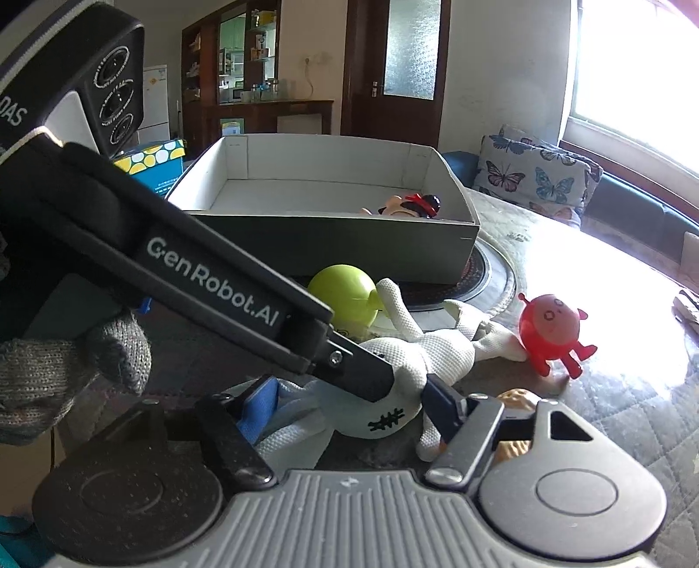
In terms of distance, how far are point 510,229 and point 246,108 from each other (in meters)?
2.21

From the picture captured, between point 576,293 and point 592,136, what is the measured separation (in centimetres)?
226.7

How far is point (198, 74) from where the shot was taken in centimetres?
297.8

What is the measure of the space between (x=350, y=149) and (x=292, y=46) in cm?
273.2

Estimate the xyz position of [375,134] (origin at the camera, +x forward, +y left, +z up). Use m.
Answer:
(2.370, -0.198, 1.354)

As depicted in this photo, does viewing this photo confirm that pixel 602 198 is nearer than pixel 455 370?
No

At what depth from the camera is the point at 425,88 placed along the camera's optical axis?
205.0 cm

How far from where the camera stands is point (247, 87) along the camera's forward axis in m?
2.75

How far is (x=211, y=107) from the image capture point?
2.25 m

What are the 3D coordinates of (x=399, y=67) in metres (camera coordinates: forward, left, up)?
(2.074, -0.384, 1.873)

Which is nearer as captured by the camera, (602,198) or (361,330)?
(361,330)

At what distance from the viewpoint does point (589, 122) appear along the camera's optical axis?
5.345ft

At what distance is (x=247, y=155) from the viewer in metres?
0.38

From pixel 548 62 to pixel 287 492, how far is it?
216.9cm

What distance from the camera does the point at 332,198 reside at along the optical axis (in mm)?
387

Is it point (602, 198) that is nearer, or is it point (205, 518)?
point (205, 518)

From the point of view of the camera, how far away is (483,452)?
6.4cm

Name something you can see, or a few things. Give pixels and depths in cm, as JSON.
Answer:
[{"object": "blue dotted box", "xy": [155, 164], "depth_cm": 43.5}]
